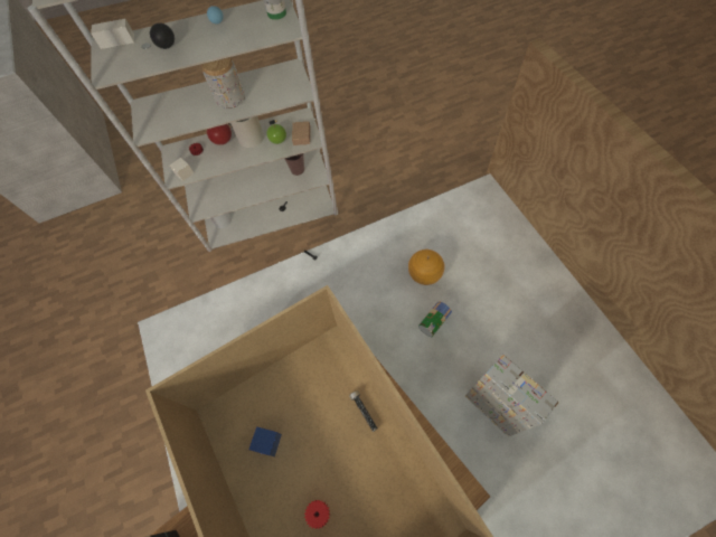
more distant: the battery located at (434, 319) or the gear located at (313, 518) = battery
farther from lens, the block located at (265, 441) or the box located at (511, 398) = block
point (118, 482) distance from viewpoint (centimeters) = 129.3
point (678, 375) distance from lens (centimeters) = 67.2
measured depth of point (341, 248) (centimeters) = 87.8
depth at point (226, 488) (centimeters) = 66.4
